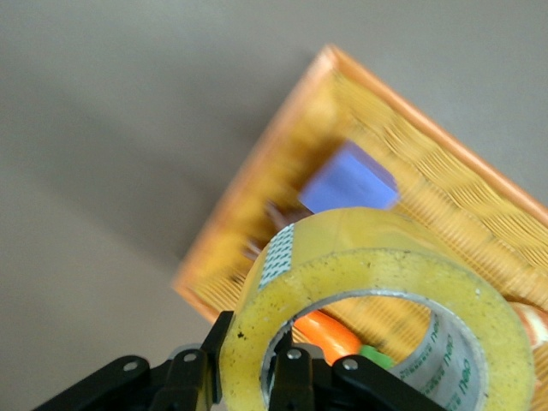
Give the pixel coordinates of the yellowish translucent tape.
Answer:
(377, 300)

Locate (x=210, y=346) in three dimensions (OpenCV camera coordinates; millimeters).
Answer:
(-25, 53, 126)

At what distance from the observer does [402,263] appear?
0.339 ft

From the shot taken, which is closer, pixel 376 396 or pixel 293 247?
pixel 376 396

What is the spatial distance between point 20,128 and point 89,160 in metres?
0.105

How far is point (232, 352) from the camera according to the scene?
11.8 cm

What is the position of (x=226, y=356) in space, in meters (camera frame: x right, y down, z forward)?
(-0.018, 0.054, 0.119)

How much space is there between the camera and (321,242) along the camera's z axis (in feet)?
0.378

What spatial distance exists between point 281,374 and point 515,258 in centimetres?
32.3

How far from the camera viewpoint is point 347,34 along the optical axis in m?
0.318

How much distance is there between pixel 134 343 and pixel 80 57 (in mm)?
378

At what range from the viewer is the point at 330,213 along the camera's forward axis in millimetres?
140

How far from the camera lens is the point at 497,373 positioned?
0.112 metres

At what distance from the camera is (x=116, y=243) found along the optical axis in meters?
0.432

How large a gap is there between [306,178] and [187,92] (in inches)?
6.44

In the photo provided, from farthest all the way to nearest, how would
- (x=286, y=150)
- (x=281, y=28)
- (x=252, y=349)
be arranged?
(x=281, y=28)
(x=286, y=150)
(x=252, y=349)

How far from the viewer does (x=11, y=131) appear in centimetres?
42.7

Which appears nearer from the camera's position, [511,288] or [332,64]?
[332,64]
